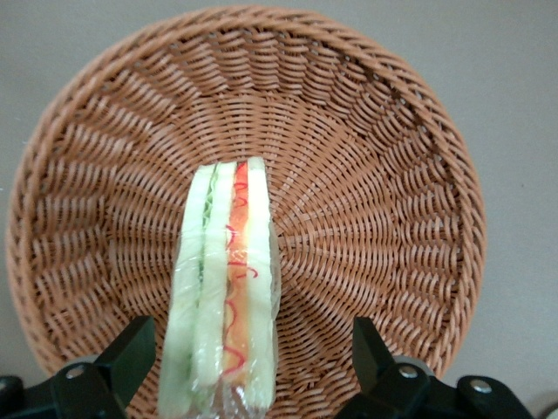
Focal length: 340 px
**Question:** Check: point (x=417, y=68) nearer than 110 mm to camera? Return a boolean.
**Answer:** False

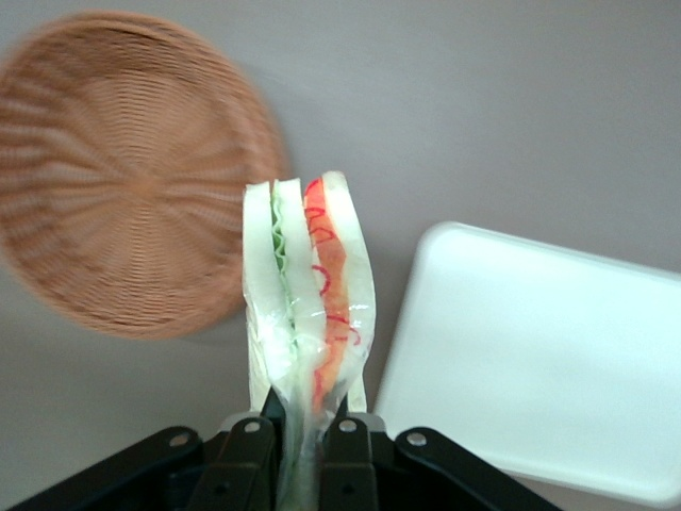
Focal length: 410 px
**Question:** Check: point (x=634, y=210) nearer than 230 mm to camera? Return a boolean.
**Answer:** False

